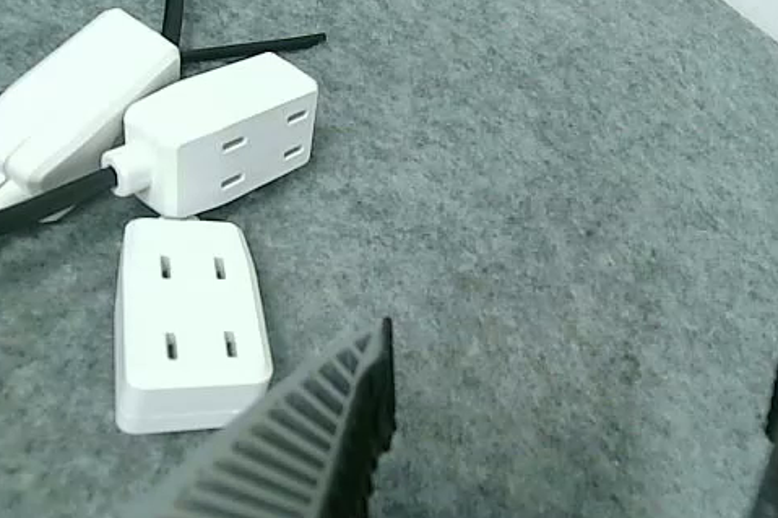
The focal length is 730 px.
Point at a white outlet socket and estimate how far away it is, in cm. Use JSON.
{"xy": [190, 322], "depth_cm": 15.5}
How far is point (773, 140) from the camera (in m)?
0.362
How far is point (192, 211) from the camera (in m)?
0.183
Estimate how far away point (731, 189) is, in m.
0.323
